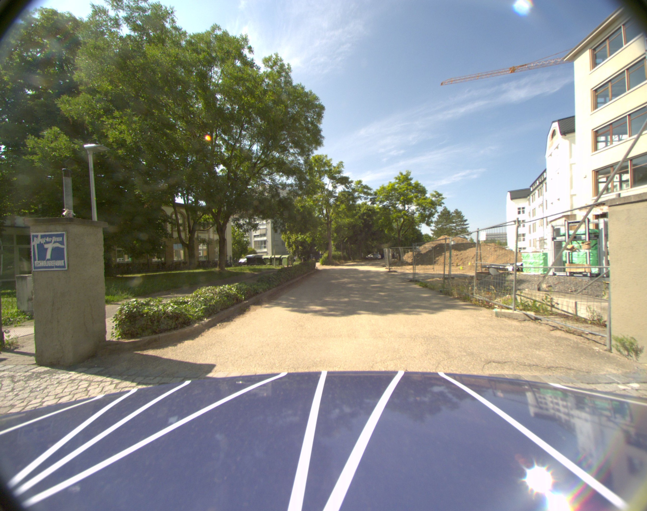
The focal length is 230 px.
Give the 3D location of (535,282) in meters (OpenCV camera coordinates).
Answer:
(7.41, 0.85, 8.00)

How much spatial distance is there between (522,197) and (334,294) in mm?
84837

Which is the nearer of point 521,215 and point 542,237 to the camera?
point 542,237

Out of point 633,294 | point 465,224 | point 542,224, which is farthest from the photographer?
point 465,224

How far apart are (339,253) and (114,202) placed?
29.0m

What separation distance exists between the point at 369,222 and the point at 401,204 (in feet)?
40.5

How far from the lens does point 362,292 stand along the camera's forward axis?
8.91m

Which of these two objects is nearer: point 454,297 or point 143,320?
point 143,320

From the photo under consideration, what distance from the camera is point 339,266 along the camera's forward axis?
26.5 meters

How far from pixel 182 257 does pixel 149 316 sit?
27301mm

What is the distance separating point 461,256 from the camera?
77.1ft

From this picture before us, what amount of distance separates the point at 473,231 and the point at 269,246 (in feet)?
220

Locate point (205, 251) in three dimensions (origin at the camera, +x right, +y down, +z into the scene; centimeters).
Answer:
(-1565, -87, 2968)

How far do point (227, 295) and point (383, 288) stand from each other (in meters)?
6.49

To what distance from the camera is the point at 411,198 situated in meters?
28.0

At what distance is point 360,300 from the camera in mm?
7475

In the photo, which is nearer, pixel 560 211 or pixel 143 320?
pixel 143 320

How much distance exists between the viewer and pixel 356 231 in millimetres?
34255

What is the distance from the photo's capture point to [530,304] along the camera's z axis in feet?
17.3

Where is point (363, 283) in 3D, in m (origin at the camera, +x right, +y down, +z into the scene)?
(2.06, 1.35, 12.01)

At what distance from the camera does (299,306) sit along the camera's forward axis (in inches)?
270

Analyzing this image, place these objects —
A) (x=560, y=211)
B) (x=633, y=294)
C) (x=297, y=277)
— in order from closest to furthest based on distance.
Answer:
1. (x=633, y=294)
2. (x=297, y=277)
3. (x=560, y=211)

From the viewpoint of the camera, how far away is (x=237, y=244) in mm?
45876
